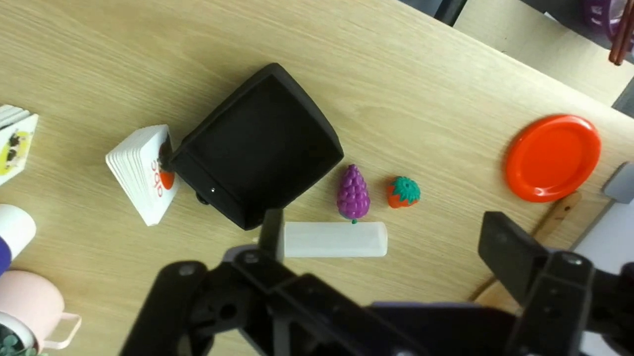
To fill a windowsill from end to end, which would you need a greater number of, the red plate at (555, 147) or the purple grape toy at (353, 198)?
The purple grape toy
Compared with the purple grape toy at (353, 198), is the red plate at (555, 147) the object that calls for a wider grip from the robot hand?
Yes
